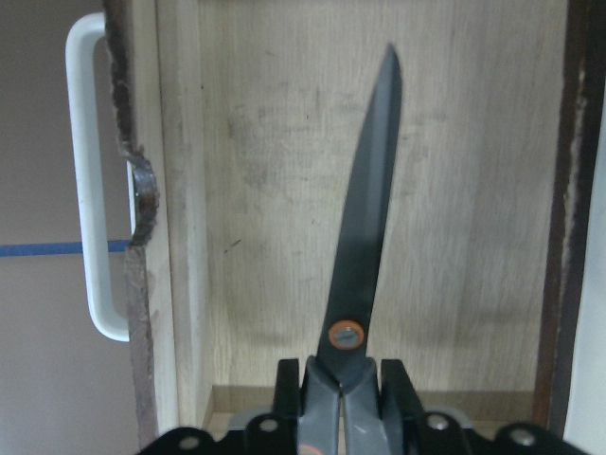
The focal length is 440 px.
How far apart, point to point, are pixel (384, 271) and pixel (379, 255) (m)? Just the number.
0.140

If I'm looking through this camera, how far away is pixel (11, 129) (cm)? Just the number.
34.6

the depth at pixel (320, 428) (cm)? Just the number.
13.9

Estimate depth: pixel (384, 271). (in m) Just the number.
0.264

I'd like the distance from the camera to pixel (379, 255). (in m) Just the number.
0.128

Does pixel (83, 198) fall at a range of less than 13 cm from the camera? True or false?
False

